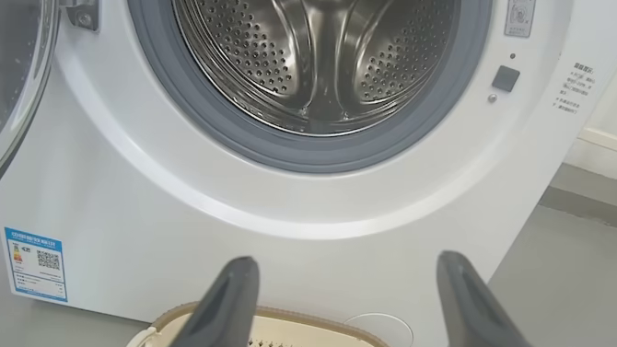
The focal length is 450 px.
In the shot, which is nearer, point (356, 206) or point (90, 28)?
point (90, 28)

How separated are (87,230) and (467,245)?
422 millimetres

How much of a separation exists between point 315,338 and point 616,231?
118.8 cm

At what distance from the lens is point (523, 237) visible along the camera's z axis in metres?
1.103

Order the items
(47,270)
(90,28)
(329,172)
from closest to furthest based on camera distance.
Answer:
(90,28) < (329,172) < (47,270)

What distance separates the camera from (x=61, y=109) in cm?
45.8

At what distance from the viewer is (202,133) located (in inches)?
18.93

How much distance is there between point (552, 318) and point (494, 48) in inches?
26.37

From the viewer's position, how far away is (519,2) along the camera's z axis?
38.6 cm

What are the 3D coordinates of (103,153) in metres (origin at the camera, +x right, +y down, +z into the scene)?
(-0.202, -0.019, 0.479)

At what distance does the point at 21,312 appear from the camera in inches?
23.74

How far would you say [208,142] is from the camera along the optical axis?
485mm

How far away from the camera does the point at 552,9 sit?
383 millimetres

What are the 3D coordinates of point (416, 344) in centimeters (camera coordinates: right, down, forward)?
(14.3, 22.8, 59.1)

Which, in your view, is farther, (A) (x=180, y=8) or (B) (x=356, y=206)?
(B) (x=356, y=206)

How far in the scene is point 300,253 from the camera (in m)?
0.527

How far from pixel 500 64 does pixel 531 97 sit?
0.044 meters

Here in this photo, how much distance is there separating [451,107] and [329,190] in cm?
15.7

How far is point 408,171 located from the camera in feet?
1.574

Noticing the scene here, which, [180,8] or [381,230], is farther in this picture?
[381,230]

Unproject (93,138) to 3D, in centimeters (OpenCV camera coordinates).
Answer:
(-20.8, -3.3, 47.1)

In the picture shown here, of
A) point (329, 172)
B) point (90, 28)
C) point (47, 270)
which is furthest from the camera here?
point (47, 270)

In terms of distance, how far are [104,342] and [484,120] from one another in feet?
1.725
